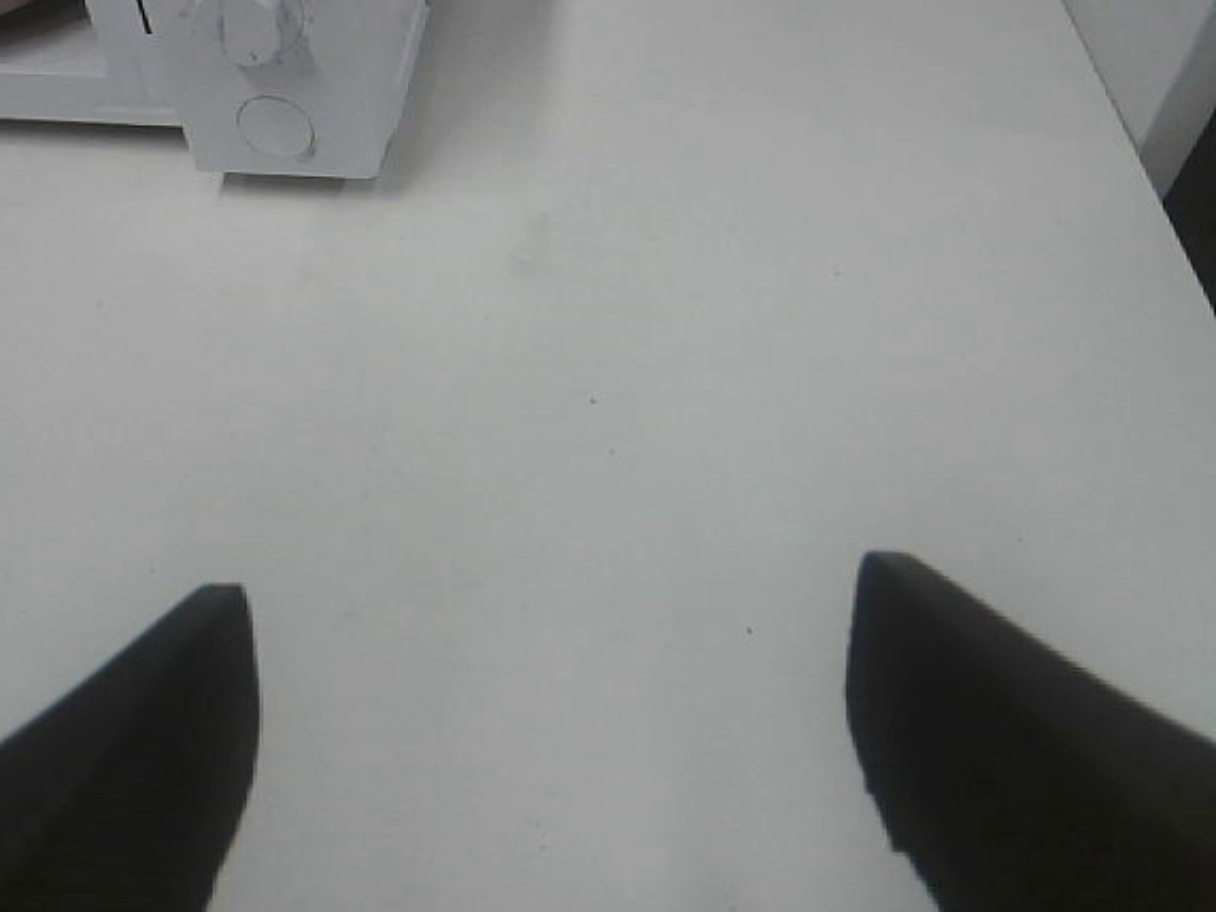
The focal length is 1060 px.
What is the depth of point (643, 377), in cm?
45.1
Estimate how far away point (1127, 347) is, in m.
0.46
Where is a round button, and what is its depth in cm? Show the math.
Position in the image: (273, 124)
Edges: (239, 126), (311, 126)
Apparent size = 311 - 239 = 72 px
Real size ≈ 3.4 cm
Depth = focal length × real size / apparent size = 1060 × 3.4 / 72 = 50.1 cm
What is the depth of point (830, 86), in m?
0.59
